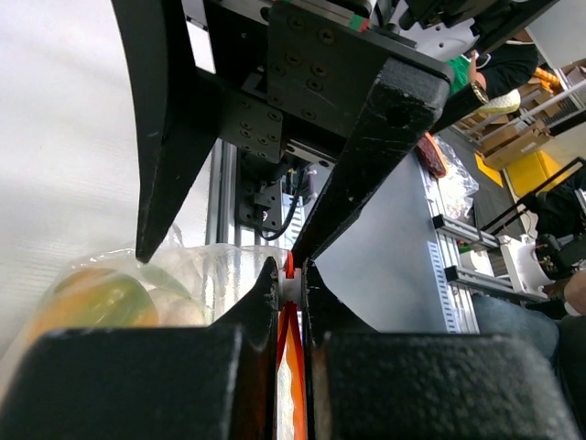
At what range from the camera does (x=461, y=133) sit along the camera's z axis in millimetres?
3528

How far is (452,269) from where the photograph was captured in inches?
28.82

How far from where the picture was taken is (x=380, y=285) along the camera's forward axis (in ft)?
1.959

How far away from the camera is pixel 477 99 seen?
0.818 metres

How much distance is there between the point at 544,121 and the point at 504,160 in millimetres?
533

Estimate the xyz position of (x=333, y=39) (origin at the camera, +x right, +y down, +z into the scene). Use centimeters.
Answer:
(1.2, -5.9, 11.4)

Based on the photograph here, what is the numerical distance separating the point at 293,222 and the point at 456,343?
0.496m

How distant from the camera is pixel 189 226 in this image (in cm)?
42.2

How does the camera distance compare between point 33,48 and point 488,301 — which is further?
point 488,301

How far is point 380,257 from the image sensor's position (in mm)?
625

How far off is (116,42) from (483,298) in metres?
0.838

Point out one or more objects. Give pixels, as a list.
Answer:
- orange-red zipper (292,365)

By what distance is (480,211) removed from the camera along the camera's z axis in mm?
3022

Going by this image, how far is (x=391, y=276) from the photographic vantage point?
0.624m

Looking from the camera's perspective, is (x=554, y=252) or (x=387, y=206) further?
(x=554, y=252)

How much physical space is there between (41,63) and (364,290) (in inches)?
20.14

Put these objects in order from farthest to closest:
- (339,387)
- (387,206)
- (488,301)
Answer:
1. (488,301)
2. (387,206)
3. (339,387)

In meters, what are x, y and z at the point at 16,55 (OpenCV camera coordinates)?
(-0.296, -0.177, 0.376)
